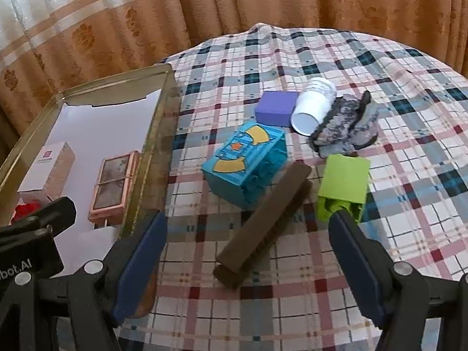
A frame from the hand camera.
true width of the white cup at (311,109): 3.2 centimeters
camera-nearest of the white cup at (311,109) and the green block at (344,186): The green block
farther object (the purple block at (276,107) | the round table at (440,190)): The purple block
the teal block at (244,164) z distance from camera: 19.5 centimeters
